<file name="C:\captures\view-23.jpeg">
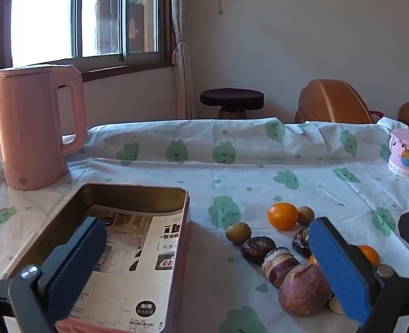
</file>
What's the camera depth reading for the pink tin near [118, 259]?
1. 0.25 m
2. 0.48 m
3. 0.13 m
1. 0.25 m
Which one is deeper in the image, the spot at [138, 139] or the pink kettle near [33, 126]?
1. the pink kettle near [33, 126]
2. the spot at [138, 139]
2. the spot at [138, 139]
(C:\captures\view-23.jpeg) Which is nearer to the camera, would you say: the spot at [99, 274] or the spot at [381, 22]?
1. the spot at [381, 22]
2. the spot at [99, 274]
2. the spot at [99, 274]
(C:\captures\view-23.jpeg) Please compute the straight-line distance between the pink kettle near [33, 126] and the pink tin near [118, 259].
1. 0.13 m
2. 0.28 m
2. 0.28 m
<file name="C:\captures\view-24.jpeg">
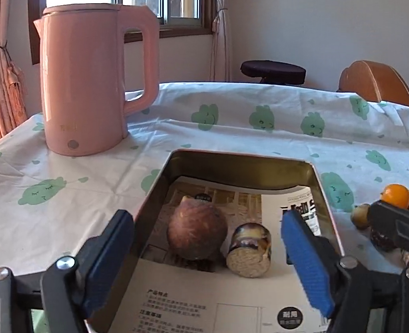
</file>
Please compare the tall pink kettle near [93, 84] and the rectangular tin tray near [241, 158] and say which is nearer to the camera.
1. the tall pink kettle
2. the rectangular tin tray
2. the rectangular tin tray
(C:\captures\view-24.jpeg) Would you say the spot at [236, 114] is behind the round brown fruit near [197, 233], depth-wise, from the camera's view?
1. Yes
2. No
1. Yes
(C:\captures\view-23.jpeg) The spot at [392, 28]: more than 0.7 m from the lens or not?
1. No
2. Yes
2. Yes
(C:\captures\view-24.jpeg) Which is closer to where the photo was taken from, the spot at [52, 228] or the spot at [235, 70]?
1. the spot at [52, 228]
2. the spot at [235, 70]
1. the spot at [52, 228]
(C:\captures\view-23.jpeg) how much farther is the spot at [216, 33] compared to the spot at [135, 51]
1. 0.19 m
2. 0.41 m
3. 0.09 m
2. 0.41 m
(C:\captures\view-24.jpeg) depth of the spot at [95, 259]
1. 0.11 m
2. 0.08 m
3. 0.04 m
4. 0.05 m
2. 0.08 m
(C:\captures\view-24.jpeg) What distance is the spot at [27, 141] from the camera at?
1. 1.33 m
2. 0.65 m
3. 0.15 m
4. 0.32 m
4. 0.32 m
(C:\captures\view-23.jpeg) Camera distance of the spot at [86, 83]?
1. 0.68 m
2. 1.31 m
2. 1.31 m
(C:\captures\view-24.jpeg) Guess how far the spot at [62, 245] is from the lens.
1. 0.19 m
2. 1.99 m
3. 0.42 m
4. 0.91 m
1. 0.19 m
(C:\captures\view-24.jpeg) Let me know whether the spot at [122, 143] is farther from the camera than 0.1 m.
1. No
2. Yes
2. Yes
